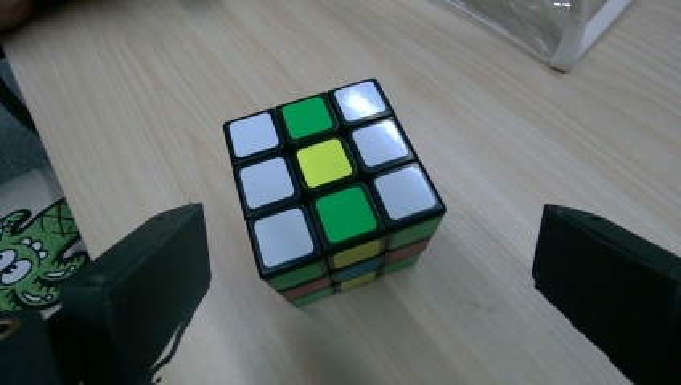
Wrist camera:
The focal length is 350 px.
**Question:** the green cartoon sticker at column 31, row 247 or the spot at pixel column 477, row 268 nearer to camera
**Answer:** the spot at pixel column 477, row 268

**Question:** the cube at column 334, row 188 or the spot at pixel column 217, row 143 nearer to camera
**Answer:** the cube at column 334, row 188

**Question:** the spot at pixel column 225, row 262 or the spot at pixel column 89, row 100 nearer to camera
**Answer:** the spot at pixel column 225, row 262

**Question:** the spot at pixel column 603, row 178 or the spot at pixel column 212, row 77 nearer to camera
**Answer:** the spot at pixel column 603, row 178

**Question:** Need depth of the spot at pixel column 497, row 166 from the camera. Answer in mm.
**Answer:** 169 mm

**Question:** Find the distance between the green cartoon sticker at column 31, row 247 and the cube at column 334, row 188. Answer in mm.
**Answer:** 272 mm

